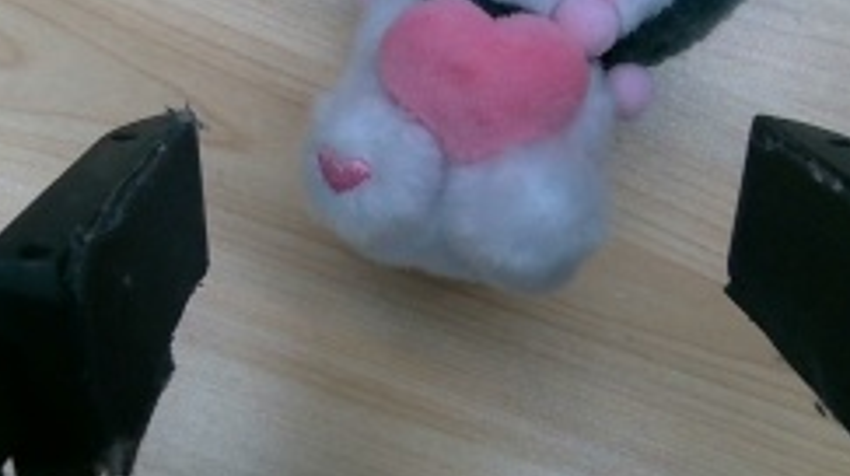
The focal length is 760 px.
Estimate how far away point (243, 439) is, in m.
0.15
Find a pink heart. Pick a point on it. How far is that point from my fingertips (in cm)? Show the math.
Where the fingertips would meet: pixel (464, 176), depth ~ 11.2 cm
Pink heart: pixel (484, 75), depth ~ 11.0 cm
Ahead = object depth - fingertip depth = 11.0 - 11.2 = -0.2 cm
Right of the fingertips ~ 0.3 cm
Down from the fingertips ~ -1.5 cm
Distance = sqrt(ahead**2 + right**2 + down**2) = sqrt((-0.2)**2 + 0.3**2 + (-1.5)**2) = 1.5 cm
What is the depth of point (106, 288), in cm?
7.0
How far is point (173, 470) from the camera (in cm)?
15.0
